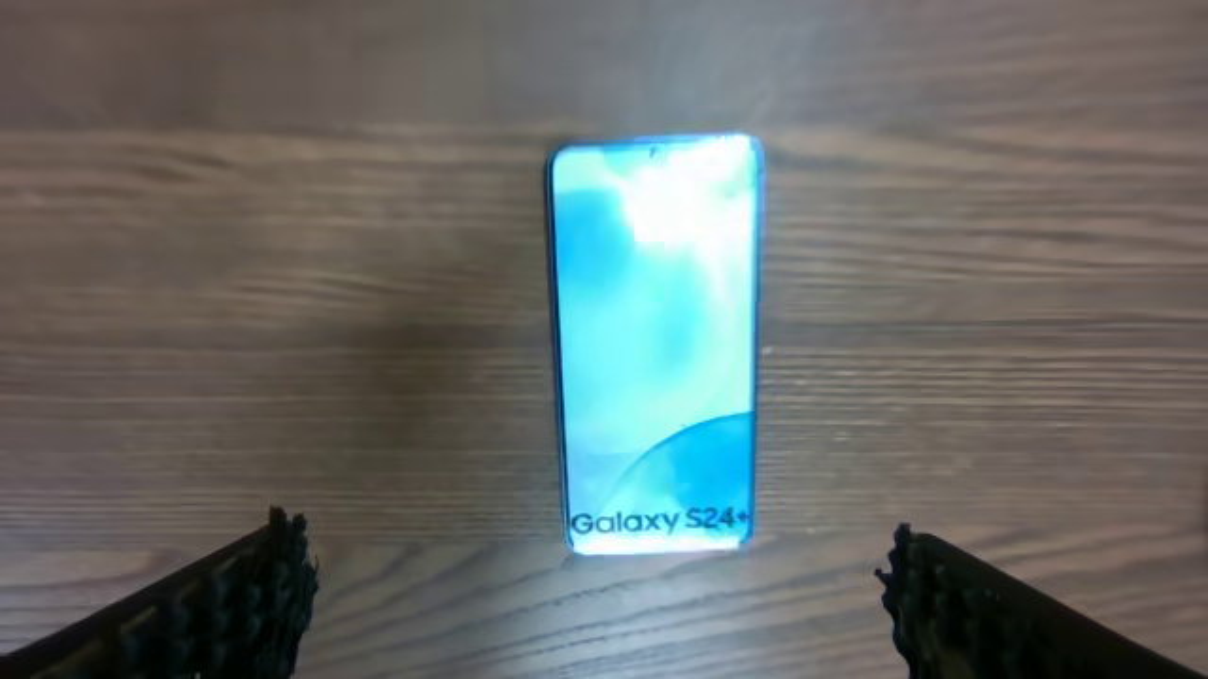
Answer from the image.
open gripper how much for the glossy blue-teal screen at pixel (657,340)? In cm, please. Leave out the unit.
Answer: 7.6
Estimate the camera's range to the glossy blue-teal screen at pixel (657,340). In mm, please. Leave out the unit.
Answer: 229
